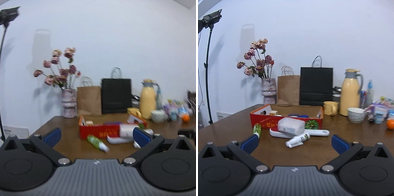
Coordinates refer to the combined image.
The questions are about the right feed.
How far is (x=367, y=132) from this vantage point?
0.436 metres

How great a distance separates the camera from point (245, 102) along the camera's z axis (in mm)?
1142

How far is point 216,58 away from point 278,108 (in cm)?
122.6

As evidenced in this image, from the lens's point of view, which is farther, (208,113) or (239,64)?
(208,113)

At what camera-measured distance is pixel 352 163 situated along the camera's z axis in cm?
5.2

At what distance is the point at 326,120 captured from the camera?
61.0 centimetres

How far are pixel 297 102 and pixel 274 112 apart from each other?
29.1cm

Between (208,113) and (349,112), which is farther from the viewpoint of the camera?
(208,113)

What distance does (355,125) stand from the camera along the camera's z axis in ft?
1.751

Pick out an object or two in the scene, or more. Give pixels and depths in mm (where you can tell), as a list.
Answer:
- orange (391, 124)
- light stand (206, 75): 822 mm
- clear plastic container (291, 125)
- bowl (356, 115): 534 mm
- small white bottle (298, 139): 364 mm
- red cardboard box (264, 119): 478 mm

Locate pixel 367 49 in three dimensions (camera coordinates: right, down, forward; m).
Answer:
(0.624, -0.448, 0.782)

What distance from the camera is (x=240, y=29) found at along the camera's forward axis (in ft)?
3.388

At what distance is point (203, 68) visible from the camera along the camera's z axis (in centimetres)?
126.7

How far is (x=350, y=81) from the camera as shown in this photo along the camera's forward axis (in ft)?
2.169

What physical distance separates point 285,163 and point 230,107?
121.6 cm

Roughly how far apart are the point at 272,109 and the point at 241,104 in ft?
2.117

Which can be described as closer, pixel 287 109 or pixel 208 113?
pixel 287 109

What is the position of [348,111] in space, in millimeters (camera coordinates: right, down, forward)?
(296, 70, 584)
